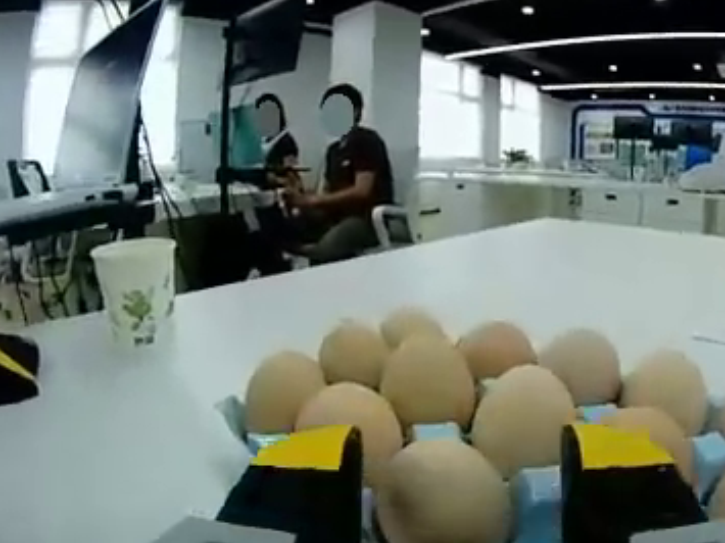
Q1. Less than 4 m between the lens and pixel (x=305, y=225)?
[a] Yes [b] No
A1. [a]

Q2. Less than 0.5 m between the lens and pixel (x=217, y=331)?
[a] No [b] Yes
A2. [b]

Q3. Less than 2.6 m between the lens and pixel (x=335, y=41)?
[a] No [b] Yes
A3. [a]

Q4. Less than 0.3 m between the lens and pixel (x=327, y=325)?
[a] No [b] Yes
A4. [a]

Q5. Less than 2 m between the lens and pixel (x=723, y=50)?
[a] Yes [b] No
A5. [b]

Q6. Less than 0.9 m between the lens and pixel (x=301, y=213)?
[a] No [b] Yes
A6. [a]

